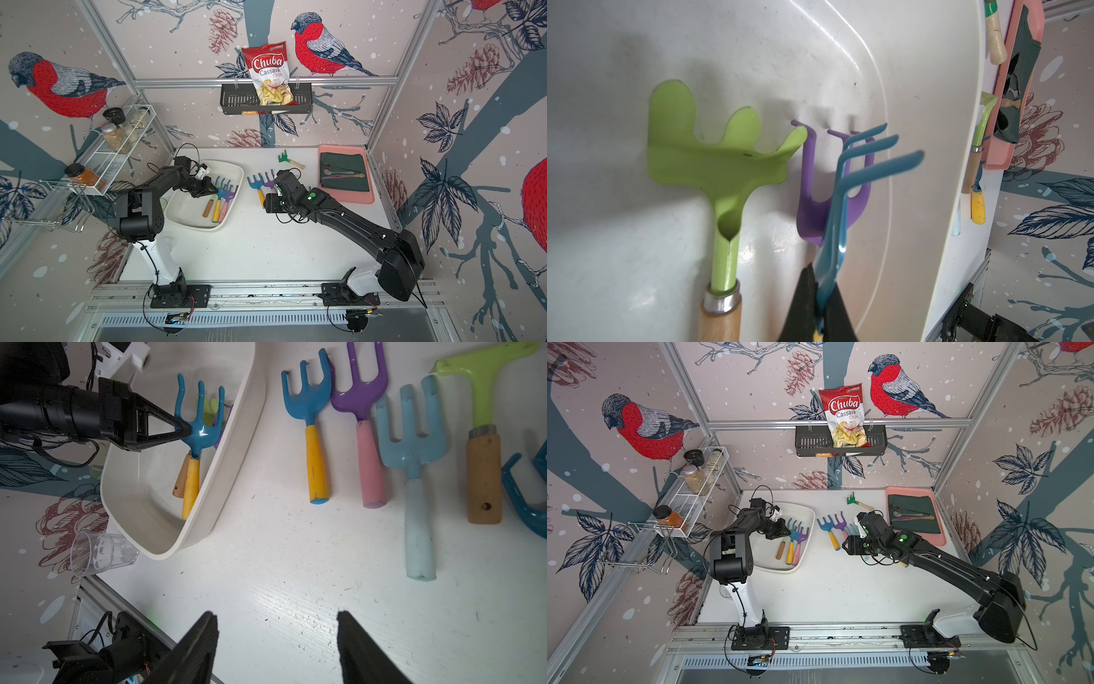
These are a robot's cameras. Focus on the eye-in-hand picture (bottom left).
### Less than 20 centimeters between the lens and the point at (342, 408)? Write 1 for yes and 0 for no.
0

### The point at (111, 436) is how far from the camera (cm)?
About 23.7 centimeters from the camera.

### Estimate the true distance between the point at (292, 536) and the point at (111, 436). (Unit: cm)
About 26.2 centimeters apart.

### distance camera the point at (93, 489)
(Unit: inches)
It's 20.1 inches away.

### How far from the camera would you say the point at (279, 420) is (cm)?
Close to 30.7 centimeters.

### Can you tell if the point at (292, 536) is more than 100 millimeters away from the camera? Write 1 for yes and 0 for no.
1

